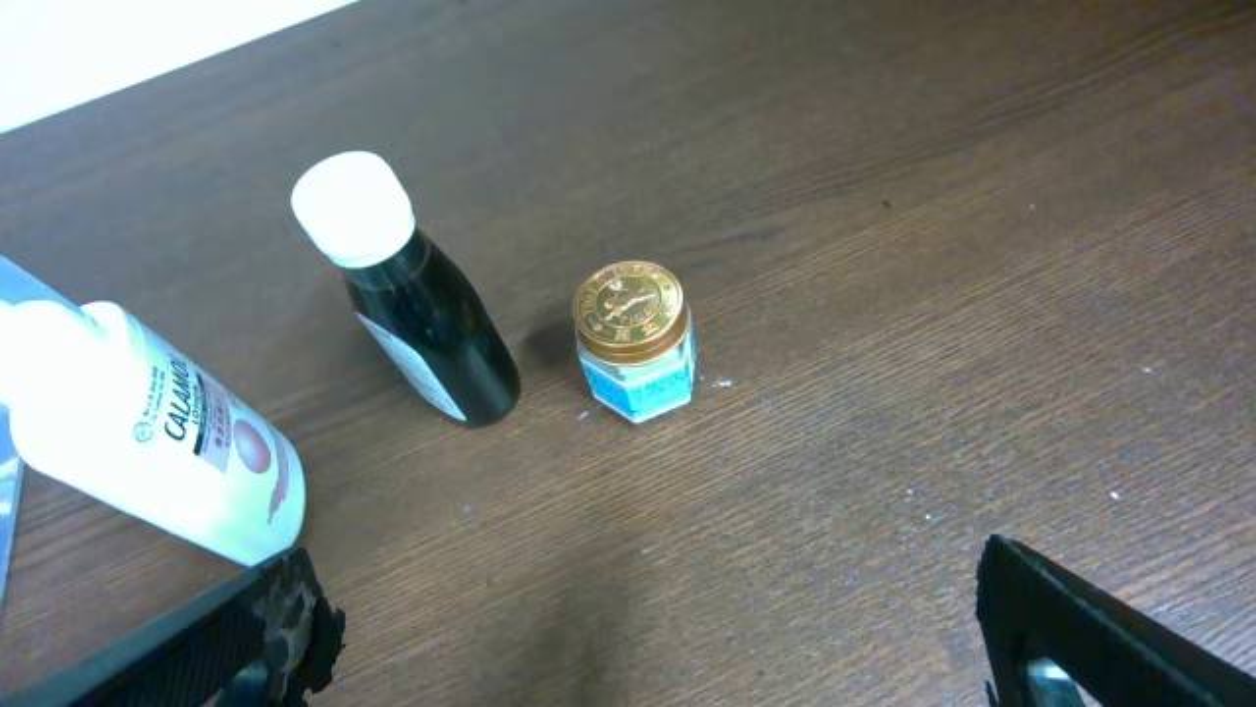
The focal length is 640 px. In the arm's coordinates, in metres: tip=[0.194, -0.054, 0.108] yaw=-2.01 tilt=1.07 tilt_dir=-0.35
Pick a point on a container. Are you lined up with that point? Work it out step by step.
Container: pixel (630, 307)
Where the gripper would land, going straight down: (687, 703)
Offset right in the picture ≈ -0.010 m
Offset up in the picture ≈ 0.113 m
Picture right, in the arm's axes = (cos(yaw), sin(yaw)) = (cos(-2.01), sin(-2.01)) = (-0.425, -0.905)
Picture up, in the arm's axes = (-sin(yaw), cos(yaw)) = (0.905, -0.425)
Move = offset right × picture right + offset up × picture up = -0.010 × (-0.425, -0.905) + 0.113 × (0.905, -0.425) = (0.107, -0.039) m
Target = tip + move = (0.194, -0.054) + (0.107, -0.039) = (0.301, -0.093) m
Length of the move = √(0.107² + (-0.039)²) = 0.114 m
Lined up (within 0.02 m)? 0.114 ≥ 0.02, so no
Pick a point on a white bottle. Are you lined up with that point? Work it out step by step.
White bottle: pixel (128, 425)
Where the gripper would land, going straight down: (687, 703)
Offset right in the picture ≈ -0.141 m
Offset up in the picture ≈ 0.056 m
Picture right, in the arm's axes = (cos(yaw), sin(yaw)) = (cos(-2.01), sin(-2.01)) = (-0.425, -0.905)
Picture up, in the arm's axes = (-sin(yaw), cos(yaw)) = (0.905, -0.425)
Move = offset right × picture right + offset up × picture up = -0.141 × (-0.425, -0.905) + 0.056 × (0.905, -0.425) = (0.111, 0.104) m
Target = tip + move = (0.194, -0.054) + (0.111, 0.104) = (0.305, 0.050) m
Length of the move = √(0.111² + 0.104²) = 0.152 m
Lined up (within 0.02 m)? 0.152 ≥ 0.02, so no
